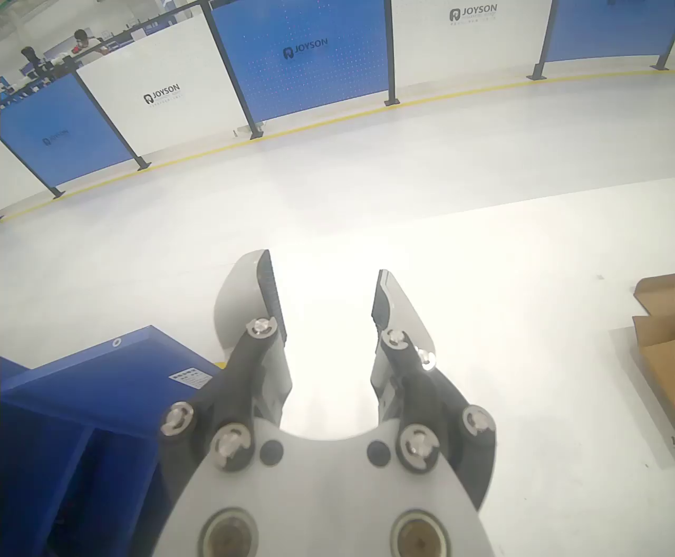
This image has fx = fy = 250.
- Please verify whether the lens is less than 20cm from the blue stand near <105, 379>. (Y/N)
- N
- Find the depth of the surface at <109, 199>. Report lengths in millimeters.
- 2709mm
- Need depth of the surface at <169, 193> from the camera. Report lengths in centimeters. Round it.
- 247cm
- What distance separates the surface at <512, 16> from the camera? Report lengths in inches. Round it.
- 78in
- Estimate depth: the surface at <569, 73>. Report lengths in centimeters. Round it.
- 224cm
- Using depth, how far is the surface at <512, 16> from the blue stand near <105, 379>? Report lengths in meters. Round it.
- 3.56m
